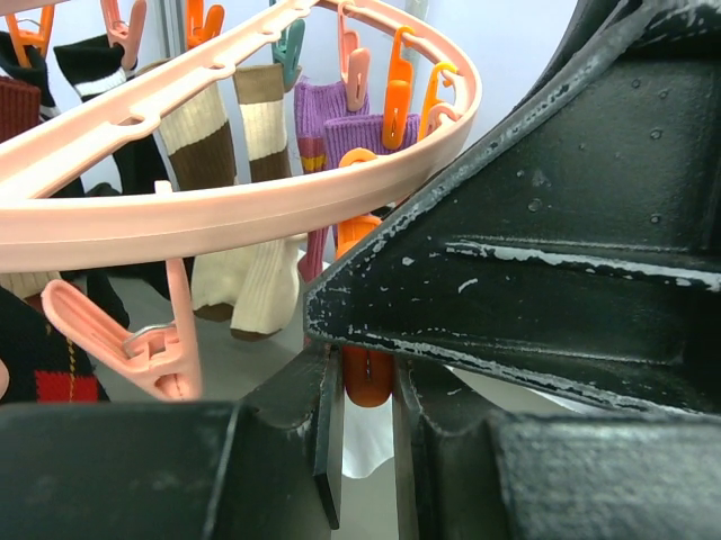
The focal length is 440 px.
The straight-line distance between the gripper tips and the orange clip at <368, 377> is 3.7 cm.
